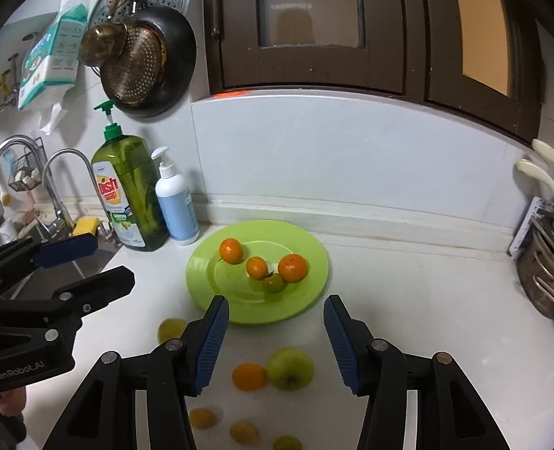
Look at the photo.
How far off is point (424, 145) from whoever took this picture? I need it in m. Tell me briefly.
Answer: Somewhere near 0.313 metres.
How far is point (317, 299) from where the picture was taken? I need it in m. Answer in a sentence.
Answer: Its depth is about 0.316 metres.
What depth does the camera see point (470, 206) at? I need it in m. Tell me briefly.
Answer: 0.344 metres from the camera.
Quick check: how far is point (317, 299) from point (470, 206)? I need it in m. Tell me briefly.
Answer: Best guess: 0.365 metres.
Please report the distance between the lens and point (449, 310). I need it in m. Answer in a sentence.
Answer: I'd estimate 0.272 metres.
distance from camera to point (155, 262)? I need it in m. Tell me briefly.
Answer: 0.387 metres from the camera.
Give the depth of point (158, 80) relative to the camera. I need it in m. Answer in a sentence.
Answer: I'd estimate 0.287 metres.
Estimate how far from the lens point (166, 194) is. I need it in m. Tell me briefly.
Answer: Maybe 0.355 metres.
